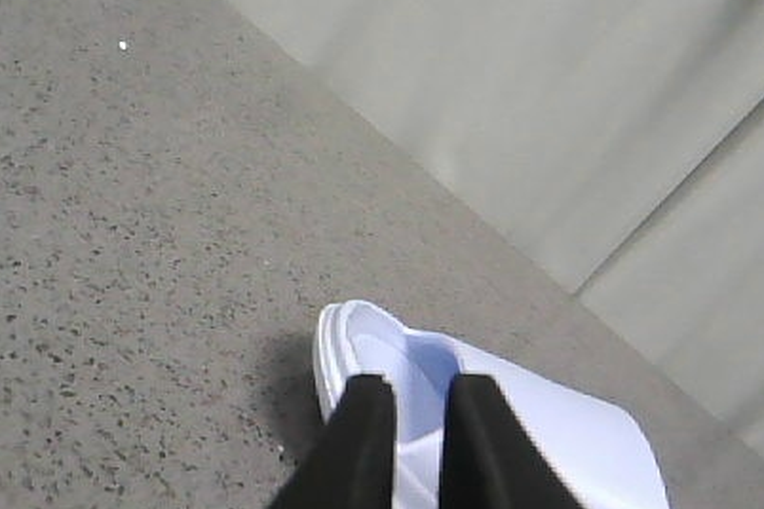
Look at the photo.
(1) how far left or right do the fingers have to go to be in line with the slipper at column 586, row 439
I need it in cm.
Solution: 5.7cm to the right
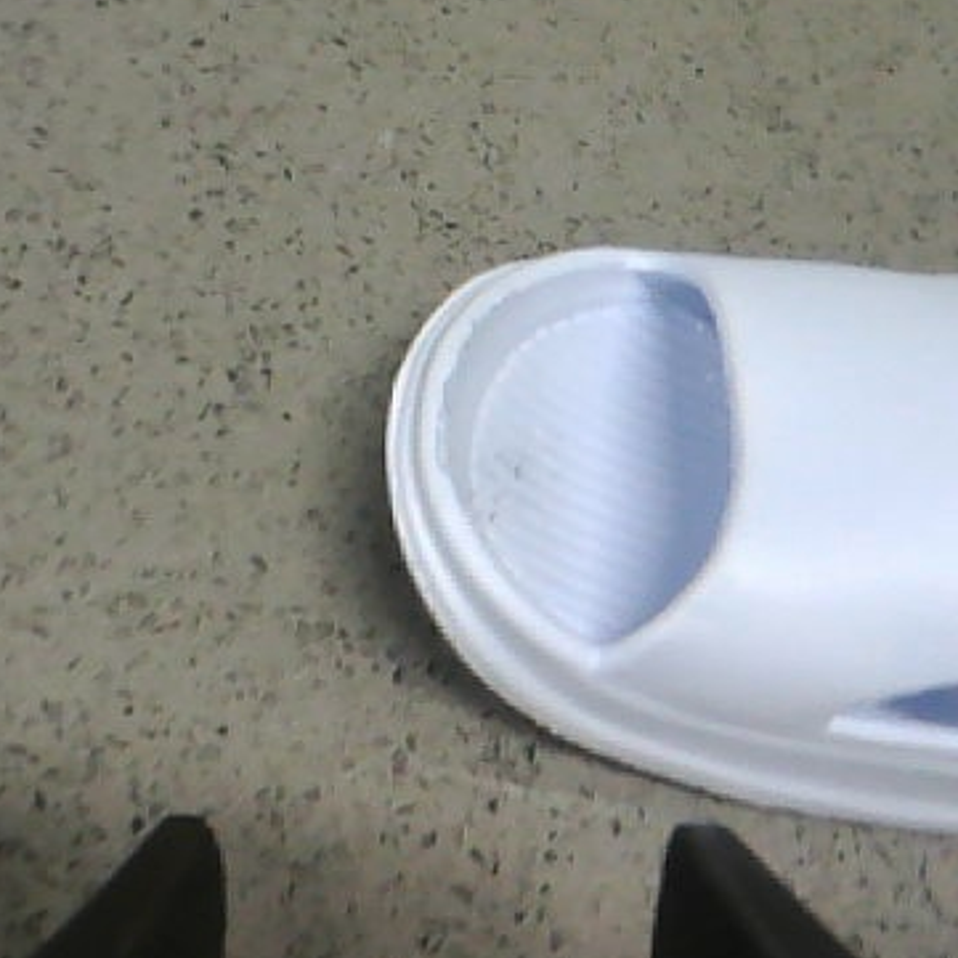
(2) how far left or right do the fingers have to go to be in line with the slipper at column 855, row 542
I need it in cm.
Solution: 6.0cm to the right
